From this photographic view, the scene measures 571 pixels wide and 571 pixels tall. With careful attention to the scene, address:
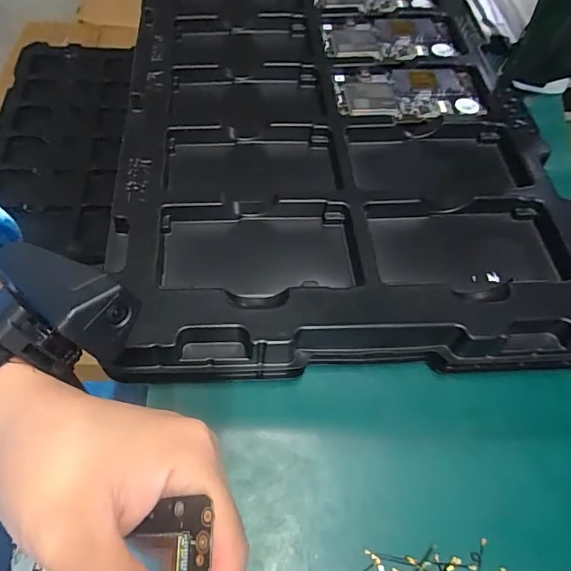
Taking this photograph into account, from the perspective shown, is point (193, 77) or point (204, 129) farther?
point (193, 77)

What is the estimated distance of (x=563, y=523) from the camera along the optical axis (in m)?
0.25

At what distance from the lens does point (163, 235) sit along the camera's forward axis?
1.039 feet

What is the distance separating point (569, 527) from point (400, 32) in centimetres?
43.8

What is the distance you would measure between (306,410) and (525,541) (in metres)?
0.13

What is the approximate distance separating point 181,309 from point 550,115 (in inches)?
15.99

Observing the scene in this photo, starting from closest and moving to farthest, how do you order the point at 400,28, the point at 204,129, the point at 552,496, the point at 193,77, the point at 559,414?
the point at 552,496 < the point at 559,414 < the point at 204,129 < the point at 193,77 < the point at 400,28

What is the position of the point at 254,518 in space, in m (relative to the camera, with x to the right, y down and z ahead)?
(-0.017, 0.126, 0.237)

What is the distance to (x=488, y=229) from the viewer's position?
1.144 feet

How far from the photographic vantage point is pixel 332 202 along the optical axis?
1.081ft

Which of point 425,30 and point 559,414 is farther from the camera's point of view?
point 425,30

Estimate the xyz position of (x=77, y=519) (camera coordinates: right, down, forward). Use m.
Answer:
(-0.059, 0.067, 0.122)

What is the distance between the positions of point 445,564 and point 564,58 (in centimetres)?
42.8

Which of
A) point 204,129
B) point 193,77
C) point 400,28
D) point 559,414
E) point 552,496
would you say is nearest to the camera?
point 552,496

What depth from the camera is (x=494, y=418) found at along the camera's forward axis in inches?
11.18

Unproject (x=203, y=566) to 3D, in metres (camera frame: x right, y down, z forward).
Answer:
(-0.025, 0.083, 0.128)

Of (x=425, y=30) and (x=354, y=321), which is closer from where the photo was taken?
(x=354, y=321)

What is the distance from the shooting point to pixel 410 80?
429mm

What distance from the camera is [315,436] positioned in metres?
0.27

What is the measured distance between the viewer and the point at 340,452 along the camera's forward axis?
0.26 meters

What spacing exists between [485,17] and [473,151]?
23.3 cm

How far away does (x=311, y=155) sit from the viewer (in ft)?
1.27

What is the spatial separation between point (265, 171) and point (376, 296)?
0.16 metres
